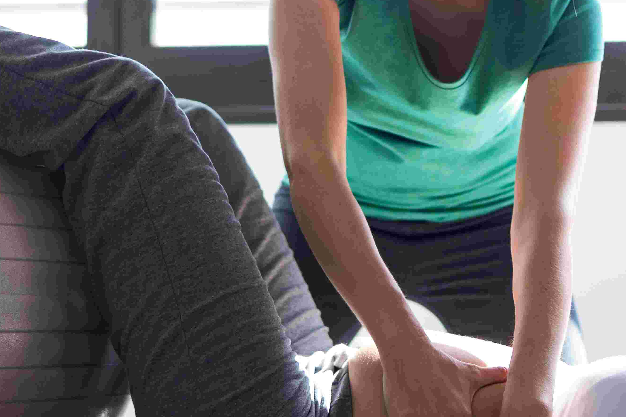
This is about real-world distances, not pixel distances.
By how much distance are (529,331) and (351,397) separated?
230 millimetres

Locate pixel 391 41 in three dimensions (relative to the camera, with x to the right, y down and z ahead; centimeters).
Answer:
(12, -25, 175)

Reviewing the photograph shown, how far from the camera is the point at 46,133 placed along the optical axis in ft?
4.34

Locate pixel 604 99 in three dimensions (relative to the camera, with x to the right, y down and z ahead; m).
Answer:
(0.78, -0.29, 3.04)

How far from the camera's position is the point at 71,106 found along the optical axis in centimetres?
132

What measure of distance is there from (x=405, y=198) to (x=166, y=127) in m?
0.74

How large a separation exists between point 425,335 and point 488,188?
69cm

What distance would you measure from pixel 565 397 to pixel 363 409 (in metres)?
0.24

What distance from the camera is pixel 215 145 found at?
1.60 meters

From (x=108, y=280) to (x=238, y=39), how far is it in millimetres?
2149

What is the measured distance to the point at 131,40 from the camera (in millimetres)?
3295

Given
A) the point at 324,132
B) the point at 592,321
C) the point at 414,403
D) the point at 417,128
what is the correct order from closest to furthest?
the point at 414,403 → the point at 324,132 → the point at 417,128 → the point at 592,321

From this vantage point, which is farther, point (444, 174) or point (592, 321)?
point (592, 321)

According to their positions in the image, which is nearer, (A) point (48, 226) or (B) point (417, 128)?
(A) point (48, 226)

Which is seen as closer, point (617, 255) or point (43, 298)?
point (43, 298)

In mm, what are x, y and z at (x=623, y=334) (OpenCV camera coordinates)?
(790, 320, 2901)

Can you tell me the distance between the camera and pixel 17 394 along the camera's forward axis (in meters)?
1.31

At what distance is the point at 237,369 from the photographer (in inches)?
50.3

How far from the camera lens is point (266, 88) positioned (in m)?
3.18

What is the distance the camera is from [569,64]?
1674mm

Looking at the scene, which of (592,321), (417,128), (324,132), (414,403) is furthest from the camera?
(592,321)

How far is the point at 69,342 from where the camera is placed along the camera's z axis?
52.8 inches

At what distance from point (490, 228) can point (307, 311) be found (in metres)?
0.47
